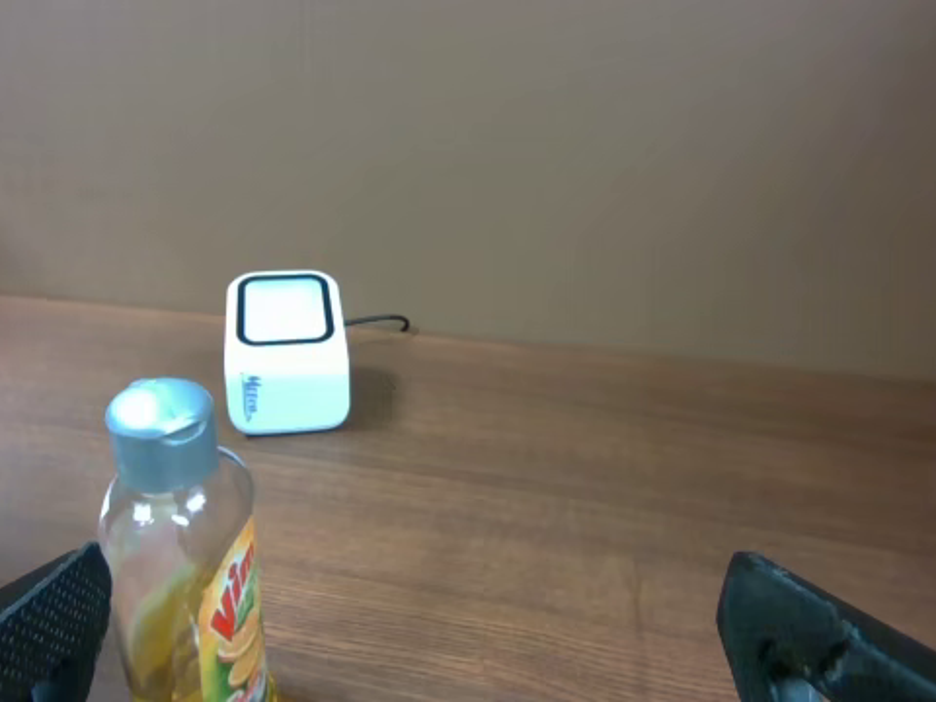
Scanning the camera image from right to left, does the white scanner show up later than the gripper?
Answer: Yes
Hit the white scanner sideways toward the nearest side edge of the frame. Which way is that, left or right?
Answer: Left
